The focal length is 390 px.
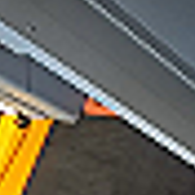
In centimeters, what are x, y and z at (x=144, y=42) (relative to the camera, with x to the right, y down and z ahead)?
(10.3, -12.5, 87.2)

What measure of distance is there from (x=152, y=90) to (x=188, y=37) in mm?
384

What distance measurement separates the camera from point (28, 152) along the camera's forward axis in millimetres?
2070

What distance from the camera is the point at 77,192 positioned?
165.1cm

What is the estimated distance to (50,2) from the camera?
63.2 cm

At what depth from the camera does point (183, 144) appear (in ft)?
2.096

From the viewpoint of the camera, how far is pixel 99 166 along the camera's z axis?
163.2 cm

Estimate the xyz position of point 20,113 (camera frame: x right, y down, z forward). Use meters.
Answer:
(-0.439, 0.086, 2.171)

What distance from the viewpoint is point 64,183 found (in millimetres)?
1738

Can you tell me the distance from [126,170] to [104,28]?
0.891 meters

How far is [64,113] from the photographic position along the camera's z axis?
184.2 centimetres

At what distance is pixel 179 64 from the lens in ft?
3.198

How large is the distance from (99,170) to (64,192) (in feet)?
0.695

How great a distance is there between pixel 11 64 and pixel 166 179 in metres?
0.792

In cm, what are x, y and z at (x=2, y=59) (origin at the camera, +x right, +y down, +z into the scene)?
(-41.0, -16.2, 163.2)

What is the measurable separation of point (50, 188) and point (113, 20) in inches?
46.05

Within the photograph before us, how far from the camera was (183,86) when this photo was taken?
878mm
